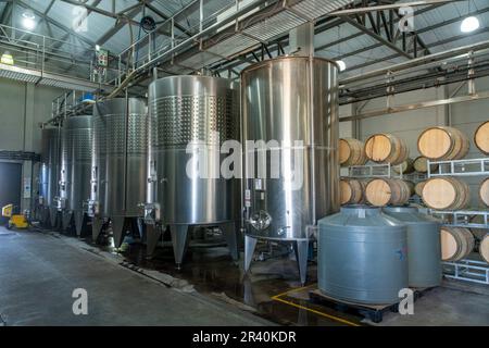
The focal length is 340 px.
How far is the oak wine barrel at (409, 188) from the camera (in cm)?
772.7
